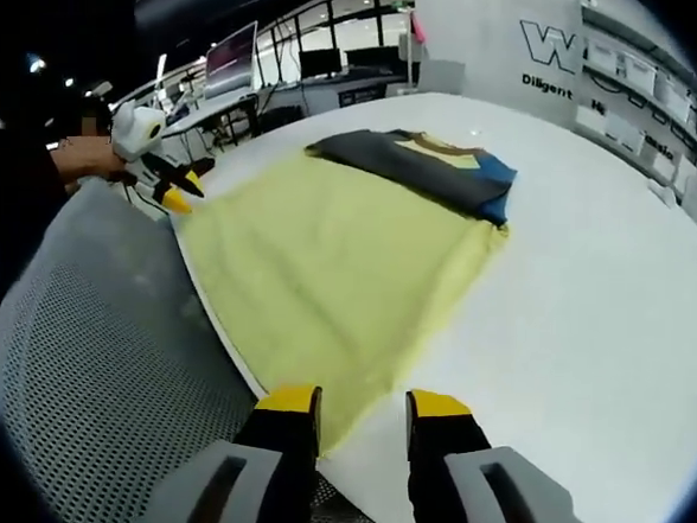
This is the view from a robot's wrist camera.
[request] Along the viewing direction, how far away is the point at (487, 274)? Measure in millimetres. Return JSON.
[reply] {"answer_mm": 181}
[request] Nearer to camera: the point at (279, 102), or the point at (480, 141)? Return JSON.
[reply] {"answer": "point at (480, 141)"}
[request] I need to know: is the point at (405, 257) nearer the camera than the point at (499, 432) is? Return JSON.
[reply] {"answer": false}
[request] The point at (488, 434) is how far from the camera? Measure in millimetres. Return JSON.
[reply] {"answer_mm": 99}
[request] What's the depth to the point at (504, 176)? Measure in millimetres. Return JSON.
[reply] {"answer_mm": 285}
